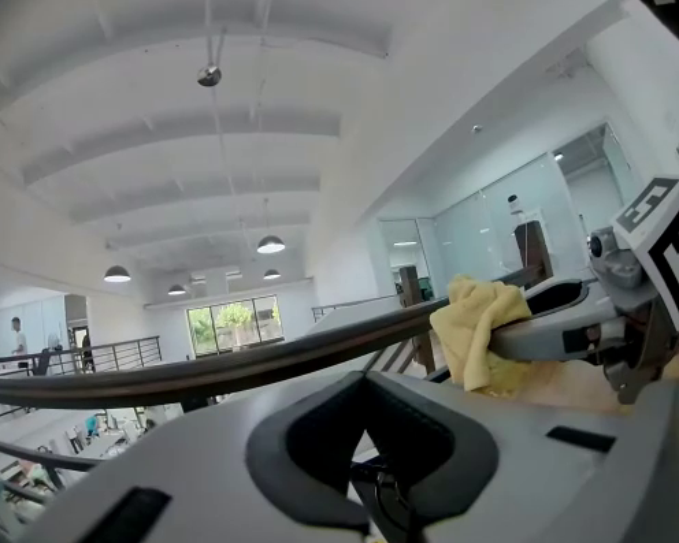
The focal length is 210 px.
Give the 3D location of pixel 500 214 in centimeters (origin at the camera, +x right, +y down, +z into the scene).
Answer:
(240.5, -88.7, 252.0)

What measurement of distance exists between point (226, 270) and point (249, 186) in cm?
258.6

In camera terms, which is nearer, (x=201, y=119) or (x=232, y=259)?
(x=201, y=119)

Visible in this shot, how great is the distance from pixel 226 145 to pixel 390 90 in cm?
230.5

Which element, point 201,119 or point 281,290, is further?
point 281,290

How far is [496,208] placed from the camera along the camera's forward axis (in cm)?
256.7

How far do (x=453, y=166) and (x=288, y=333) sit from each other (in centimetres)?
524.8

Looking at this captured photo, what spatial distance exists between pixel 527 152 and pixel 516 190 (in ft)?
1.871

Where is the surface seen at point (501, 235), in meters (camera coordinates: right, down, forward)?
(2.438, -0.552, 2.555)

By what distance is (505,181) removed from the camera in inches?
92.12

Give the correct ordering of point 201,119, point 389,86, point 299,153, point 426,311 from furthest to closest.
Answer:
point 299,153, point 201,119, point 389,86, point 426,311

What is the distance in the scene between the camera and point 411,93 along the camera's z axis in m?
1.463

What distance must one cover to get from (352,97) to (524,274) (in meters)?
2.953

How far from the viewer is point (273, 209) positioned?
4285 mm

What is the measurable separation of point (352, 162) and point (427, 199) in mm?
1885

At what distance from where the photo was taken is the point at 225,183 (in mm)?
3368

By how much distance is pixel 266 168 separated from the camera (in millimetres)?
3296

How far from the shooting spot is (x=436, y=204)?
3559mm

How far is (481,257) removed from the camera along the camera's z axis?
2935mm

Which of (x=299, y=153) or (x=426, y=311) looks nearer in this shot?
(x=426, y=311)

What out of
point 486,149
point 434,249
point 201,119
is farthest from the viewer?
point 434,249

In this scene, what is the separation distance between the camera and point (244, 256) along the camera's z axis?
5295 millimetres

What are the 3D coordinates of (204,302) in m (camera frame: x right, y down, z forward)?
(-3.538, 0.810, 4.979)
